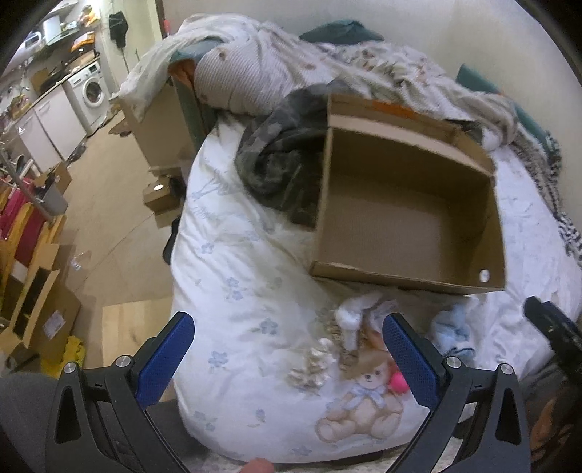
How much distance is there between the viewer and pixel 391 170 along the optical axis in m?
0.315

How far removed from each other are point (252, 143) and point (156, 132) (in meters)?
0.647

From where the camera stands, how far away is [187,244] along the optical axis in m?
0.328

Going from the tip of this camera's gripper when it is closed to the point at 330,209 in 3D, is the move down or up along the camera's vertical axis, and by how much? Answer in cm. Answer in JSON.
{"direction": "up", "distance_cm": 9.4}

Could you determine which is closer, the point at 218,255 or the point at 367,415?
the point at 367,415

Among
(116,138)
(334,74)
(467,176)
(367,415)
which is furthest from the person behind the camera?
(116,138)

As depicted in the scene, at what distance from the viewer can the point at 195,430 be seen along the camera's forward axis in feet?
0.628

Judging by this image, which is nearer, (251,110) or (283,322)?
(283,322)

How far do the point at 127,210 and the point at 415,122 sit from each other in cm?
131.4

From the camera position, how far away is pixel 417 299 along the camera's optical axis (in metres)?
0.275

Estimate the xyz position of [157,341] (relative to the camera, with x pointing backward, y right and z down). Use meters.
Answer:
(-0.076, -0.055, 0.039)

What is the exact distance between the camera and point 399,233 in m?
0.325

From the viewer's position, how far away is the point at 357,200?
1.125ft

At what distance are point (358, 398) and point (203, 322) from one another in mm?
218

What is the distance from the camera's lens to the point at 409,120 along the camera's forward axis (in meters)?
0.363

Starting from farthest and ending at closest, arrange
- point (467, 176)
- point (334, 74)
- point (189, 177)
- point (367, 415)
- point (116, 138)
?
point (116, 138), point (334, 74), point (189, 177), point (467, 176), point (367, 415)

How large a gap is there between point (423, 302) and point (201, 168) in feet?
1.543

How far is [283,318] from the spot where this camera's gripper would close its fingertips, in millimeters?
155

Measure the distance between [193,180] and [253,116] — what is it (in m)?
0.221

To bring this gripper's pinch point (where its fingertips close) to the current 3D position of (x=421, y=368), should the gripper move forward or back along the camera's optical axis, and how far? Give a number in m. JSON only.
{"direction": "back", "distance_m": 0.066}

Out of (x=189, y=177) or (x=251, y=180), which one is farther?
(x=189, y=177)

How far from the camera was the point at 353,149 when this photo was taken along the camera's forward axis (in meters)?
0.291

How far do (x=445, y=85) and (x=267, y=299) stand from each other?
106.3 cm

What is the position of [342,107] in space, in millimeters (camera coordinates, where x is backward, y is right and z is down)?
(-377, 108, -281)

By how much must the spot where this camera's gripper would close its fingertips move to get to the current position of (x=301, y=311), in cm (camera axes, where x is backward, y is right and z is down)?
(-14.7, 1.6, 4.7)

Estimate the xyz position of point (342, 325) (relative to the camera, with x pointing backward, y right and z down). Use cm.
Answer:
(-22.9, 5.8, 8.5)

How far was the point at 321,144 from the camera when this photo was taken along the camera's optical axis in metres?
0.370
